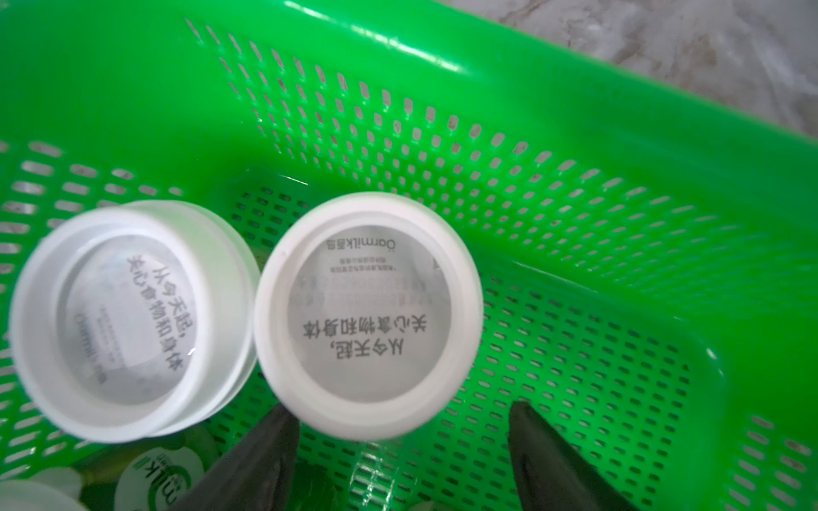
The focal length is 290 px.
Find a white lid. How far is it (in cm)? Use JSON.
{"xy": [367, 316], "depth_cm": 9.1}
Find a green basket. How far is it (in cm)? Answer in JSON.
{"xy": [629, 205], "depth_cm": 9.2}
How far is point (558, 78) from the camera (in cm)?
7.0
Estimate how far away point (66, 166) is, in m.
0.106
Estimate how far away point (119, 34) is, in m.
0.090
